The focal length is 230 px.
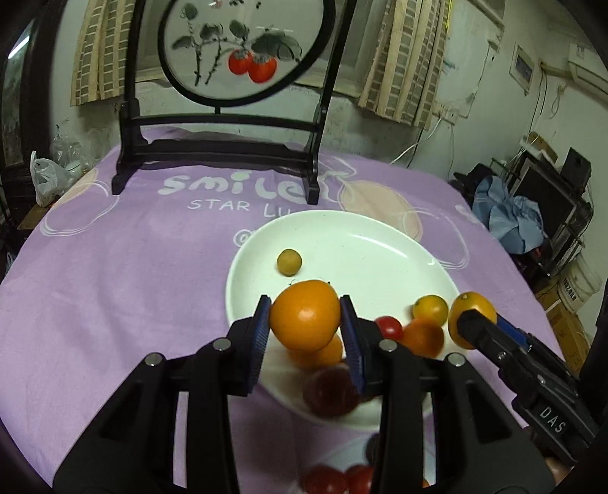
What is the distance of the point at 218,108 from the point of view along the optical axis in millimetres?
314

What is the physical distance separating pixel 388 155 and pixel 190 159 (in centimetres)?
97.5

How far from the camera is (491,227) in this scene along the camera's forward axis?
79.4cm

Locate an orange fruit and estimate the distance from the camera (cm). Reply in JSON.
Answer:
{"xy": [306, 314], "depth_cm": 10.3}

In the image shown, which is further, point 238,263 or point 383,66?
point 383,66

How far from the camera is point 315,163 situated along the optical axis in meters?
0.37

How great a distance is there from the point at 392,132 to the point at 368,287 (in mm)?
989

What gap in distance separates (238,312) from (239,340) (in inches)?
3.86

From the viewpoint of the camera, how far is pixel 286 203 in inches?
13.58

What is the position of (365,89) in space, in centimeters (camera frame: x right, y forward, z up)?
(23.9, 74.8, 58.9)

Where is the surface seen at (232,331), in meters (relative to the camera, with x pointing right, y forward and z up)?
(-0.030, 0.090, -0.038)

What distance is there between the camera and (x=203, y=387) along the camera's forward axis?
2.19 inches

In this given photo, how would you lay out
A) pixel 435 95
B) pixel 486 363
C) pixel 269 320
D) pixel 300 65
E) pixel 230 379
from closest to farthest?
pixel 230 379
pixel 269 320
pixel 486 363
pixel 300 65
pixel 435 95

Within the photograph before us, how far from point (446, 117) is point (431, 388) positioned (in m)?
1.31

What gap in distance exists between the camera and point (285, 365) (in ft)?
0.56

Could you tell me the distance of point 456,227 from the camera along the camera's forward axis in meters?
0.40

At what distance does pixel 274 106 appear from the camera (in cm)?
86.7

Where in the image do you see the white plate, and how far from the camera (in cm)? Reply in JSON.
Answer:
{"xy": [384, 247], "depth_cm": 29.8}

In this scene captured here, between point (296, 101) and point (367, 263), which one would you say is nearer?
point (367, 263)
